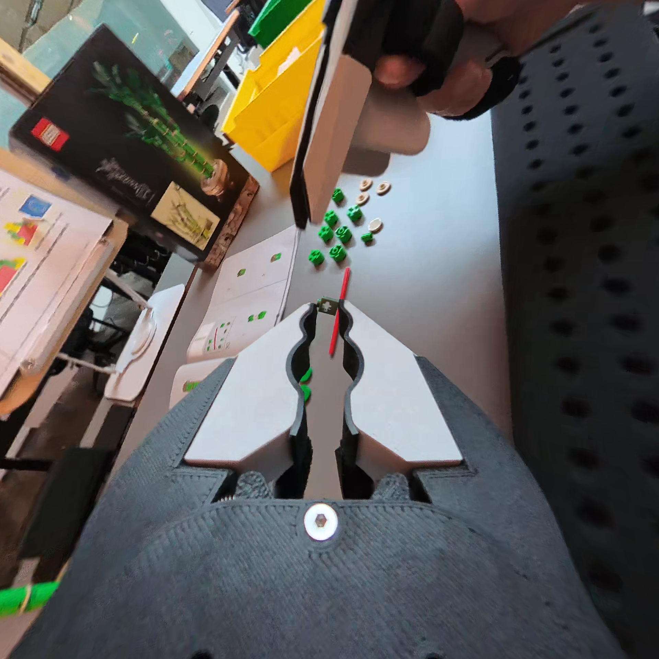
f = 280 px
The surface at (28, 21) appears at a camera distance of 3.161 metres.
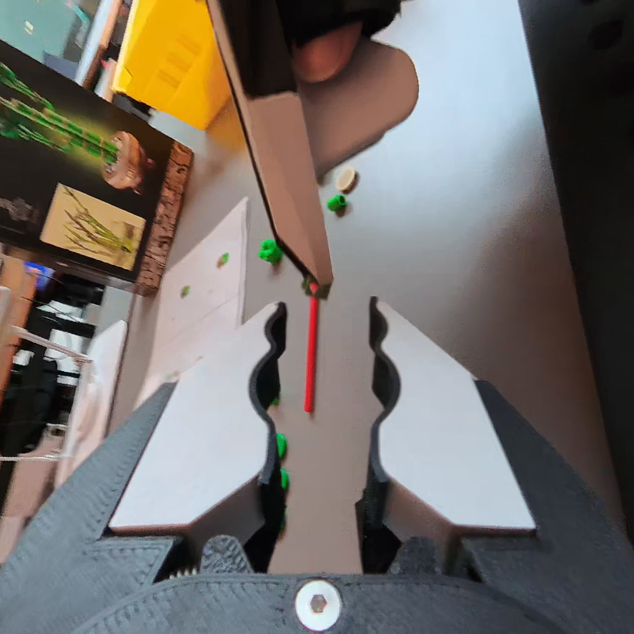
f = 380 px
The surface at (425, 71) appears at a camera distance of 0.225 metres.
